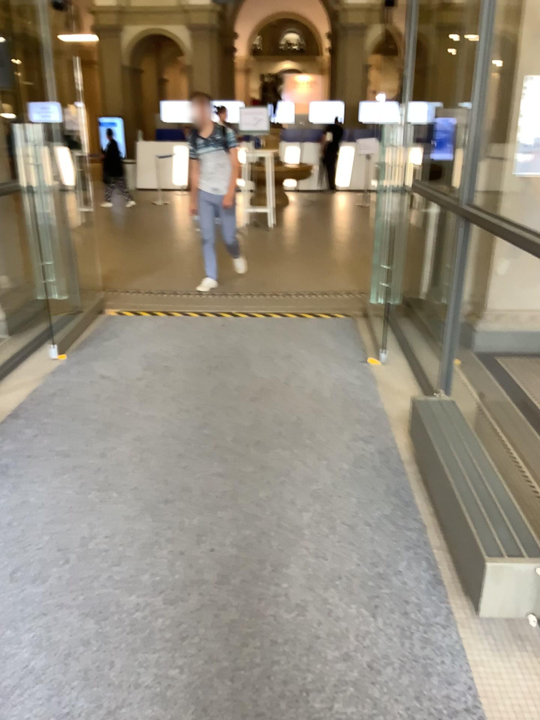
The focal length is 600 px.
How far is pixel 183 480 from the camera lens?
108 inches

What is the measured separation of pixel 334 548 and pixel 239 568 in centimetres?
38

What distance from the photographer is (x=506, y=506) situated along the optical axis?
205 cm

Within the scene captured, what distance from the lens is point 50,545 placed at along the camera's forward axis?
7.63ft

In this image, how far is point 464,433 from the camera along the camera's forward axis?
2.55 m

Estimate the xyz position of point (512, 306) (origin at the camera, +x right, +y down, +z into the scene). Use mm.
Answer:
(1725, -368, 4309)

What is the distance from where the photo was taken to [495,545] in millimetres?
1869

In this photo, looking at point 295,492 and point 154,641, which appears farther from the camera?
point 295,492

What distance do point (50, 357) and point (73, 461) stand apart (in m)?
1.51

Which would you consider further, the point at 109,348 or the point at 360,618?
the point at 109,348

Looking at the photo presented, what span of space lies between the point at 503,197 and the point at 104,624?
3594 mm

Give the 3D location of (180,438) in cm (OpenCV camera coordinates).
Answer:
(-47, 42, 312)

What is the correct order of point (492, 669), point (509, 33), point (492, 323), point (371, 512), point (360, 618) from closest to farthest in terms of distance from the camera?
point (492, 669) < point (360, 618) < point (371, 512) < point (509, 33) < point (492, 323)

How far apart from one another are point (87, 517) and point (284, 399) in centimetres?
144

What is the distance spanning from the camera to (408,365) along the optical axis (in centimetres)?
405

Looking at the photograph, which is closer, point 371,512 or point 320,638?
point 320,638

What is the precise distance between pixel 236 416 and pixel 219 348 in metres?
1.11

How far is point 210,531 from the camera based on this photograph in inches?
94.8

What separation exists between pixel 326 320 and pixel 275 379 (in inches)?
50.3

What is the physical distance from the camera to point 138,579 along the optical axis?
84.6 inches

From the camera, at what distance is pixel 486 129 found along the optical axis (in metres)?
3.99

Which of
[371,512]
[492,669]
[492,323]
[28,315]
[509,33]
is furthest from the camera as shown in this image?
[28,315]

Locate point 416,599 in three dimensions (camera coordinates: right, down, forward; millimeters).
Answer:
(494, 821, 2047)
